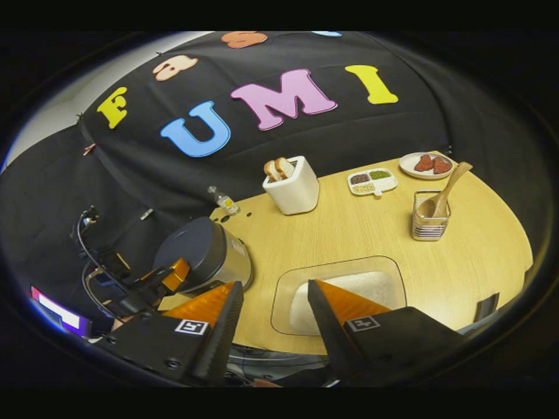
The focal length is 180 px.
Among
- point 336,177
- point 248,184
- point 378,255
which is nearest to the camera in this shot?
point 378,255

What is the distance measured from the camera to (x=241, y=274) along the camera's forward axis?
1.284 feet

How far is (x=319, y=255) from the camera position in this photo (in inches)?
16.25

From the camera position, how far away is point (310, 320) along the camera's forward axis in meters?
0.279

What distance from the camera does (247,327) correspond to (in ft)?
1.054

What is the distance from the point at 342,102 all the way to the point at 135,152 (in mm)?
1046

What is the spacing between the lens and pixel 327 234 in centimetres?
45.8

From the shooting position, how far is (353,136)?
24.77 inches

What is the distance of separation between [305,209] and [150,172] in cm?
84.9

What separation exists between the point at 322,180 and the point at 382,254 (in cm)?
43.5

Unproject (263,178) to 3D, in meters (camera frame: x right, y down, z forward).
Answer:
(-0.076, -0.171, 0.840)

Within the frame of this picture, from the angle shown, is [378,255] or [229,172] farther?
[229,172]

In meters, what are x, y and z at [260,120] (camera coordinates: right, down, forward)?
(-0.071, -0.415, 0.627)

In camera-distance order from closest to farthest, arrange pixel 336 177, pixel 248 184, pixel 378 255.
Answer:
1. pixel 378 255
2. pixel 336 177
3. pixel 248 184

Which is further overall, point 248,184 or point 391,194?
point 248,184

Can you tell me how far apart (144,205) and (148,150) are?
0.380 metres

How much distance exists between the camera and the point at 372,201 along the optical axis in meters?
0.467

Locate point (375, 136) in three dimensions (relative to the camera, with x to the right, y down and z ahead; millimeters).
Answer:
(420, -370, 604)

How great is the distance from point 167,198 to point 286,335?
1.002 meters

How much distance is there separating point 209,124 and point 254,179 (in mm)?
381

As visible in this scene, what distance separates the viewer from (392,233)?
35.1 cm

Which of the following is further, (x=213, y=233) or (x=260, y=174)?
(x=260, y=174)

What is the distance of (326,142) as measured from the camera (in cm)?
67.3
